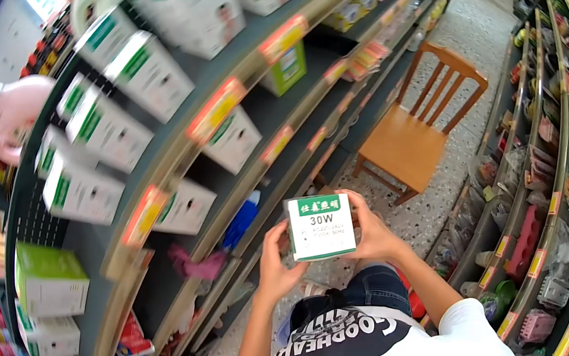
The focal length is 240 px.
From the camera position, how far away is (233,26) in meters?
0.321

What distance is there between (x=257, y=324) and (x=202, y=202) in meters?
0.270

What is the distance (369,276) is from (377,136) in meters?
0.687

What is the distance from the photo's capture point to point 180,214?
0.434 metres

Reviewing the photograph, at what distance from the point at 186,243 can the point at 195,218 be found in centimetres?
9.8

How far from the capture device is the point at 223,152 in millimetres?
446

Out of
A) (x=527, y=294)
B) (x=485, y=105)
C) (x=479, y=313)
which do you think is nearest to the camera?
(x=479, y=313)

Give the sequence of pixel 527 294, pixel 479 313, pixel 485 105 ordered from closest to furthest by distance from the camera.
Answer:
pixel 479 313 → pixel 527 294 → pixel 485 105

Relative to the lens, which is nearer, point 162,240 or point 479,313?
point 479,313

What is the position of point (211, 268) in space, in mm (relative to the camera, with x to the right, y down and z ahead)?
(-181, 213, 535)

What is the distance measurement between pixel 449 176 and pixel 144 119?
1.657 meters

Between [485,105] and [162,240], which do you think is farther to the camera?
[485,105]

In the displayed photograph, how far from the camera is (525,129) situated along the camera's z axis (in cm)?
91.6

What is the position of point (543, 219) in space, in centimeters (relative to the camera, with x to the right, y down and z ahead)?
(101.1, 16.1, 51.9)

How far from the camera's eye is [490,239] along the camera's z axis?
2.761 feet

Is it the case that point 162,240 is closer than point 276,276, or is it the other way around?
point 276,276

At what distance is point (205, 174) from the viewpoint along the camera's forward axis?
541mm

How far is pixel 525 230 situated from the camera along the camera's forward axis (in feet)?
1.885

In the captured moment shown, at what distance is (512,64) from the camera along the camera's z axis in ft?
4.378

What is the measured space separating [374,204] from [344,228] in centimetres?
115.0

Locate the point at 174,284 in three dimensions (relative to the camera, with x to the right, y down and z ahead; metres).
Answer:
(-0.315, 0.284, 0.571)

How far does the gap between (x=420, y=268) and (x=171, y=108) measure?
482 mm

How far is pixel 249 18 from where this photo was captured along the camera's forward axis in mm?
347
